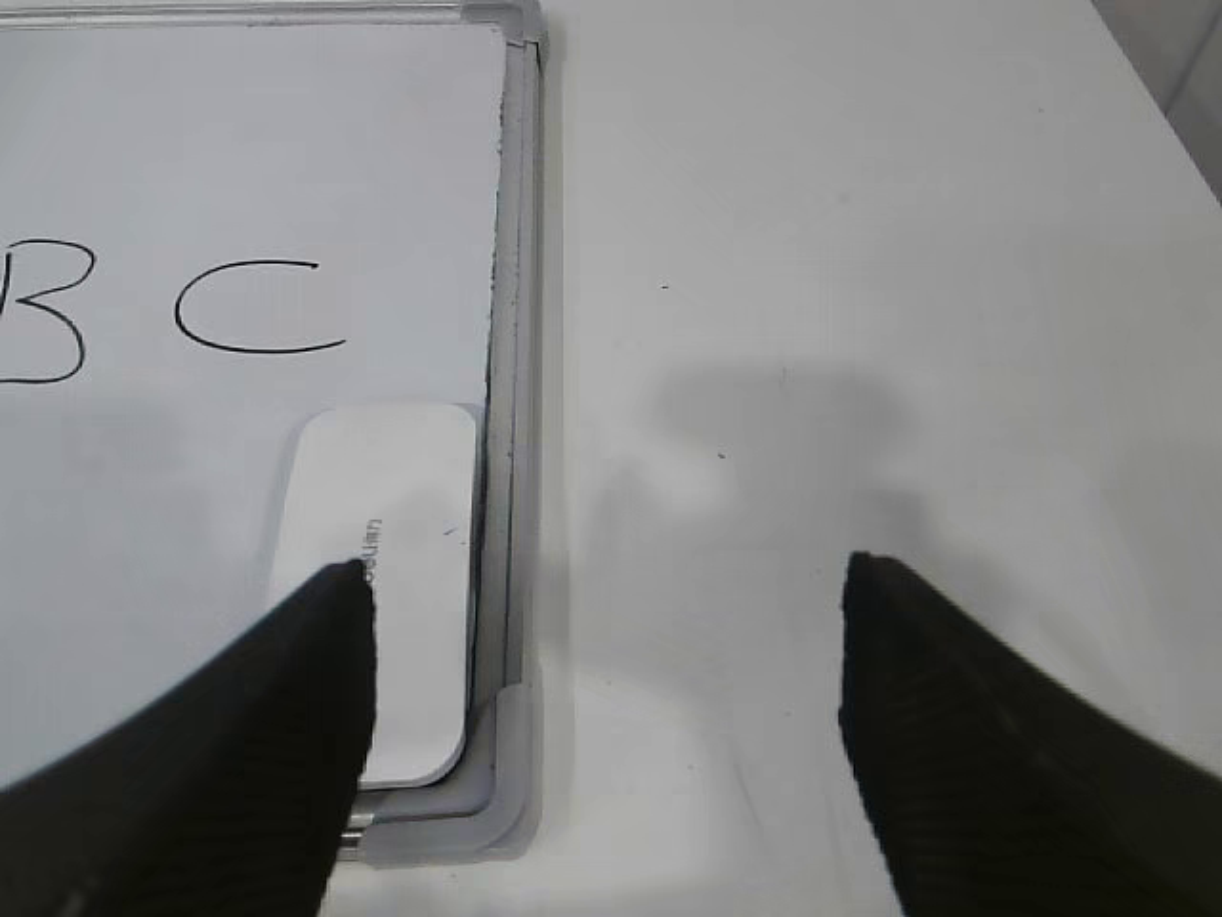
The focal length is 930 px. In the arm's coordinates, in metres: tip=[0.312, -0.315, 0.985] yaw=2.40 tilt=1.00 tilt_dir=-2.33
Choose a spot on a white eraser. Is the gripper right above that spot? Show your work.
White eraser: pixel (384, 472)
Going straight down, the gripper lands at: (579, 857)
Offset right in the picture ≈ -0.066 m
Offset up in the picture ≈ 0.114 m
Picture right, in the arm's axes = (cos(yaw), sin(yaw)) = (cos(2.40), sin(2.40)) = (-0.737, 0.675)
Picture up, in the arm's axes = (-sin(yaw), cos(yaw)) = (-0.675, -0.737)
Move = offset right · picture right + offset up · picture up = -0.066 · (-0.737, 0.675) + 0.114 · (-0.675, -0.737) = (-0.028, -0.129) m
Goal = tip + move = (0.312, -0.315) + (-0.028, -0.129) = (0.284, -0.444) m
Distance to move = √((-0.028)² + (-0.129)²) = 0.132 m
Lined up (within 0.02 m)? 0.132 ≥ 0.02, so no
